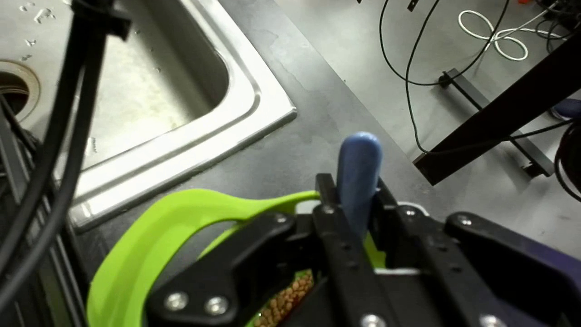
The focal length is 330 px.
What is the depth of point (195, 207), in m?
0.175
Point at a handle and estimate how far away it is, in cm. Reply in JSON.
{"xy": [360, 168], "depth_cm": 14.7}
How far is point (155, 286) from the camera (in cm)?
23.6
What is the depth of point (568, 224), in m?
1.373
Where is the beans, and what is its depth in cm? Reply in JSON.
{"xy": [285, 300], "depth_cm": 22.9}
